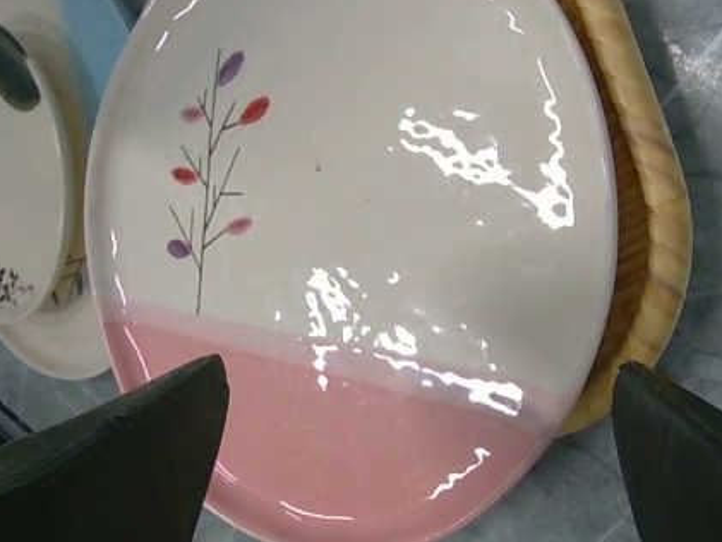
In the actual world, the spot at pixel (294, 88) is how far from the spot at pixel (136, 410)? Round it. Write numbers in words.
Fourteen centimetres.
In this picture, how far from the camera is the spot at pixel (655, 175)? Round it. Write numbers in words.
Sixteen centimetres.
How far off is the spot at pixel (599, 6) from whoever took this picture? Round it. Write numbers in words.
Sixteen centimetres.
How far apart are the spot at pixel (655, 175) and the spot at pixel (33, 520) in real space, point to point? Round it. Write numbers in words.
Fourteen centimetres.
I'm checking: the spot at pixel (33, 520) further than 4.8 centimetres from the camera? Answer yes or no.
Yes.
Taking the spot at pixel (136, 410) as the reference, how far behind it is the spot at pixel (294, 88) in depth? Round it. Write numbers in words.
Eleven centimetres.
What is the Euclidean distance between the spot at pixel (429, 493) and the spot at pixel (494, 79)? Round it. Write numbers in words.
Twelve centimetres.
